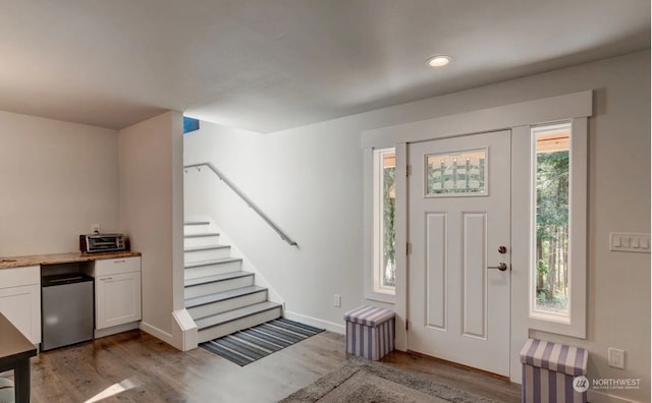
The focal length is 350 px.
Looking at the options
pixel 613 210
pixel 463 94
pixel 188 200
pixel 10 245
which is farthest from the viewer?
pixel 188 200

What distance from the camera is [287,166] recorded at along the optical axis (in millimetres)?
4270

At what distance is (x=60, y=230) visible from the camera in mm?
3957

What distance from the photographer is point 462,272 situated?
299 centimetres

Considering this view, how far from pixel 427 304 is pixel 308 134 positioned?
2.22 metres

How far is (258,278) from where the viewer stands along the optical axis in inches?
182

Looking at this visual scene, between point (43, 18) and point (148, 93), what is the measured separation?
1184 millimetres

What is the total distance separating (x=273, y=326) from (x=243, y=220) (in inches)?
60.2

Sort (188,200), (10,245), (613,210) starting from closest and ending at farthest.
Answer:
1. (613,210)
2. (10,245)
3. (188,200)

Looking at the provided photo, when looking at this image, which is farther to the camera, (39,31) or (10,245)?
(10,245)

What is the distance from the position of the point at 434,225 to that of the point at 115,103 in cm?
311

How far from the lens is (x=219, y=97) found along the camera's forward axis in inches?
121

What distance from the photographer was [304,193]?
4.12 meters

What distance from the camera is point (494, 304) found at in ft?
9.22

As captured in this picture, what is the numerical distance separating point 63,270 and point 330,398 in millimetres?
3324

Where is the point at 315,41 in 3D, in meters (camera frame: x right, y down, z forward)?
(-0.06, -0.93, 2.04)

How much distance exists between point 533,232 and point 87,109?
163 inches

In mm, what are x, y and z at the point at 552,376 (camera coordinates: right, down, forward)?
(1446, 1114, 2240)

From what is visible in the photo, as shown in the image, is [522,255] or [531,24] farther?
[522,255]

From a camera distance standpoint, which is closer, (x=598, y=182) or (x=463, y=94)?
(x=598, y=182)

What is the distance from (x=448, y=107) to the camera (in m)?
3.03

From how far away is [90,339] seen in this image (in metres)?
3.56

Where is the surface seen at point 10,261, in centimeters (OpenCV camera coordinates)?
(-298, 56, 332)
